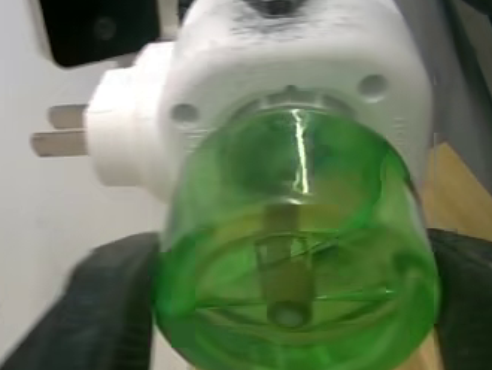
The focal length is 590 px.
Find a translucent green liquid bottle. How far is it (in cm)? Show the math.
Location: (297, 279)
Edges: (165, 234), (435, 270)
Span in pixels = √((435 − 165)² + (270 − 234)²) = 272 px
Real span ≈ 4.2 cm
Depth = focal length × real span / span in pixels = 590 × 4.2 / 272 = 9.1 cm
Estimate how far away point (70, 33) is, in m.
0.193
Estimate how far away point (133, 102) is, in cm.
13.2
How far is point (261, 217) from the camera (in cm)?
8.5
